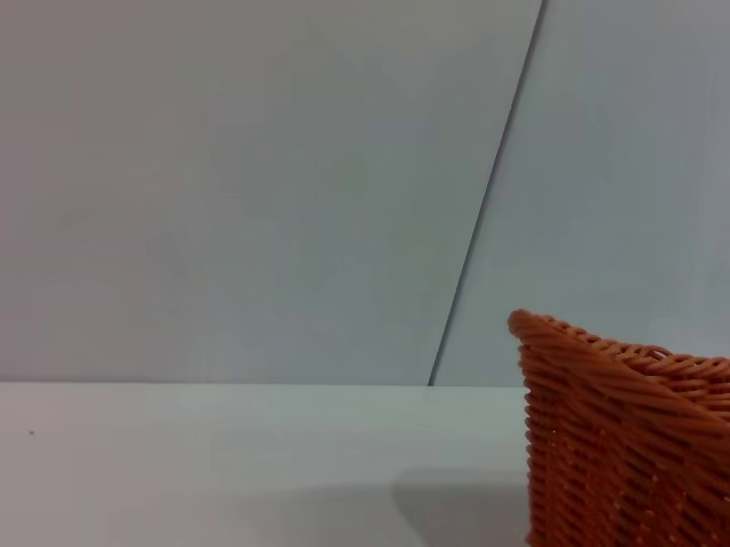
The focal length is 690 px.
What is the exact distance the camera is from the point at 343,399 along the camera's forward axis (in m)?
0.452

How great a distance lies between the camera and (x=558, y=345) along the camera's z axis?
0.252 m

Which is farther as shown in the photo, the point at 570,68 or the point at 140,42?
the point at 570,68

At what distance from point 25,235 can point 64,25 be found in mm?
105

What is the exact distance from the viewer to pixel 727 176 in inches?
21.25

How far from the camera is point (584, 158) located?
473 mm

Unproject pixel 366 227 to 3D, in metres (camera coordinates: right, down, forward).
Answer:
(0.006, -0.030, 0.427)

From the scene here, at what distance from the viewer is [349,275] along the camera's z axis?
0.436 meters

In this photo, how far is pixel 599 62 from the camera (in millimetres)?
447

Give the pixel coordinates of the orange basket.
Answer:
(627, 438)

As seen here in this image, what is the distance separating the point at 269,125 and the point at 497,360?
25.3 cm

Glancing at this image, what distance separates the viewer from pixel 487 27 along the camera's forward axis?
0.404 m

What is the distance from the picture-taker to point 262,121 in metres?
0.374

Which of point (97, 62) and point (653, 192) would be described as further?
point (653, 192)

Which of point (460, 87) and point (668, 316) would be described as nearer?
point (460, 87)

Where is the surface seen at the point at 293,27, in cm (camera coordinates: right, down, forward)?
(-3.3, -12.9, 36.1)

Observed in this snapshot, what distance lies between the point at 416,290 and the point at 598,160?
0.154 meters

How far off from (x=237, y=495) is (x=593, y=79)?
0.333 meters
